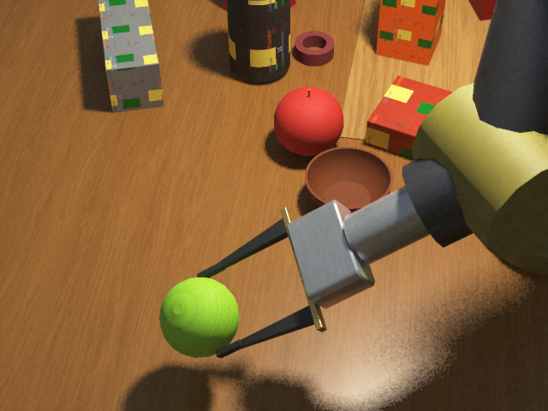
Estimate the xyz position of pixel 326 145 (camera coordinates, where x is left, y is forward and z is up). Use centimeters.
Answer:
(-6.2, 113.7, 7.0)

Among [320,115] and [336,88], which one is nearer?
[320,115]

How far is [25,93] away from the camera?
125.7 cm

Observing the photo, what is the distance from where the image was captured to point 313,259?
84.4 cm

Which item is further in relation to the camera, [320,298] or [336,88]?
[336,88]

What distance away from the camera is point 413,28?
1253 mm

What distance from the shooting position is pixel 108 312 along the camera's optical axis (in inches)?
39.81

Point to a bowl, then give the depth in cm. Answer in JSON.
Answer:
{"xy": [348, 177], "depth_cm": 113.6}

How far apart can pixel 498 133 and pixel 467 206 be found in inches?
2.47

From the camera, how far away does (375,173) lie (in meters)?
1.123

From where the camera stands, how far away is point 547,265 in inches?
40.40

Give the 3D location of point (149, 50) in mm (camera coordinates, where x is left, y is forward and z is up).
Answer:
(154, 1205, 191)

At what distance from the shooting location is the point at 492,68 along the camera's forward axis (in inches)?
30.31

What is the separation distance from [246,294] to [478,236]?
1.056 feet

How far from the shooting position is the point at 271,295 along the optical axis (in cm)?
102.5

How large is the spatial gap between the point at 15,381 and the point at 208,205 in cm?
29.7

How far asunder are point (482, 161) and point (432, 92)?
448 mm

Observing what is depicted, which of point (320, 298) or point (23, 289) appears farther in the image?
point (23, 289)
